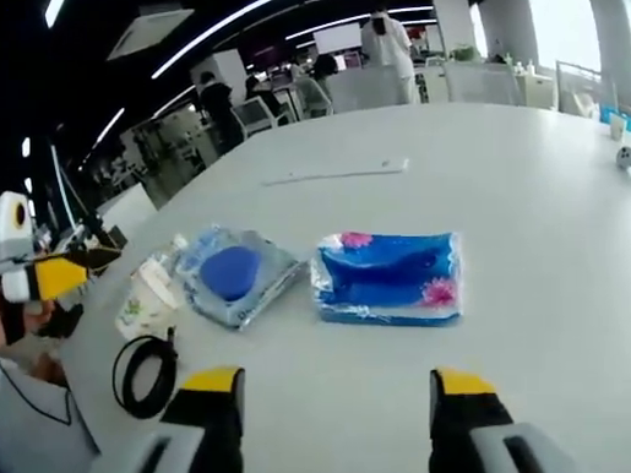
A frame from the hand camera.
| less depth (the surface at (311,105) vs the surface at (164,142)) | the surface at (311,105) |
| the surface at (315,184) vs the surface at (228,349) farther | the surface at (315,184) |
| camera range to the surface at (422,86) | 229.6 cm |
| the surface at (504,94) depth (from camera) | 96.1 cm |
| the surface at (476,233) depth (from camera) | 25.0 cm |
